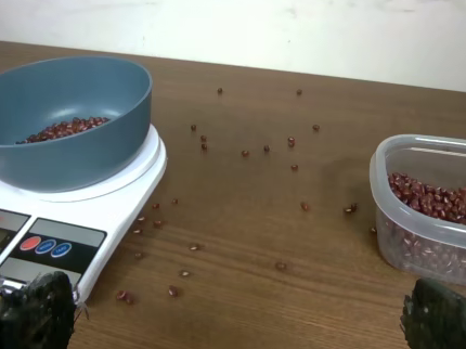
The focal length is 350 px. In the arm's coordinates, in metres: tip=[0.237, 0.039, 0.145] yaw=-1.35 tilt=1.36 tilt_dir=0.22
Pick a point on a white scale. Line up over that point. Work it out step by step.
White scale: at (16, 234)
Spot straight below the gripper: below the picture
Error right in the picture ~ -0.187 m
Error up in the picture ~ 0.139 m
Picture right, in the arm's axes = (cos(yaw), sin(yaw)) = (cos(-1.35), sin(-1.35)) = (0.219, -0.976)
Picture up, in the arm's axes = (-sin(yaw), cos(yaw)) = (0.976, 0.219)
Move = error right * picture right + error up * picture up = -0.187 * (0.219, -0.976) + 0.139 * (0.976, 0.219) = (0.095, 0.213) m
Target = tip + move = (0.237, 0.039) + (0.095, 0.213) = (0.332, 0.252) m
Distance to move = sqrt(0.095**2 + 0.213**2) = 0.233 m
Lined up to begin with (within 0.02 m)? 0.233 >= 0.02, so no
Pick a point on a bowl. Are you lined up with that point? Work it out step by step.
Bowl: at (48, 92)
Spot straight below the gripper: below the picture
Error right in the picture ~ -0.211 m
Error up in the picture ~ 0.289 m
Picture right, in the arm's axes = (cos(yaw), sin(yaw)) = (cos(-1.35), sin(-1.35)) = (0.219, -0.976)
Picture up, in the arm's axes = (-sin(yaw), cos(yaw)) = (0.976, 0.219)
Move = error right * picture right + error up * picture up = -0.211 * (0.219, -0.976) + 0.289 * (0.976, 0.219) = (0.236, 0.269) m
Target = tip + move = (0.237, 0.039) + (0.236, 0.269) = (0.473, 0.308) m
Distance to move = sqrt(0.236**2 + 0.269**2) = 0.358 m
Lined up (within 0.02 m)? 0.358 >= 0.02, so no
